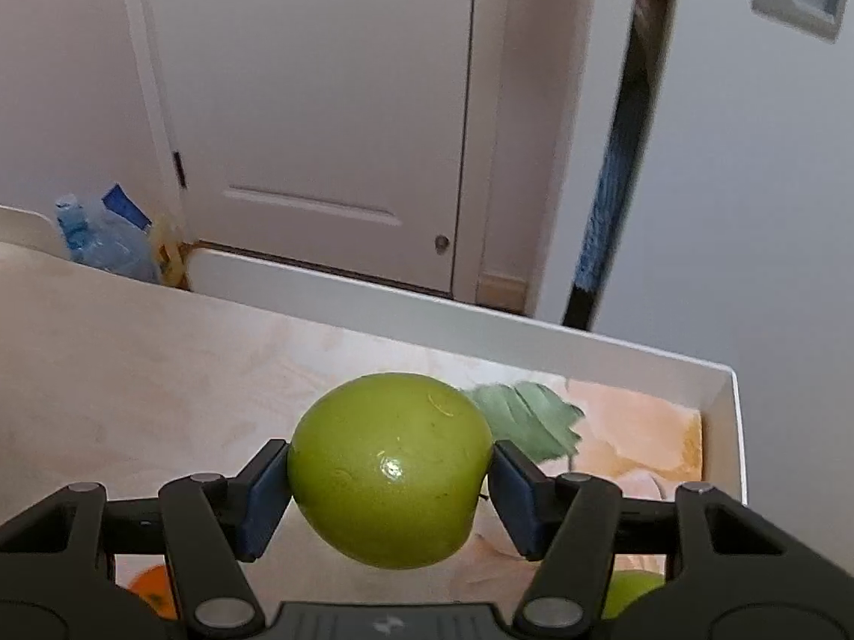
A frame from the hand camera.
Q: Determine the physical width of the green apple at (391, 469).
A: ~4.5 cm
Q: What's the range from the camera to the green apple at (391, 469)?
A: ~11.6 cm
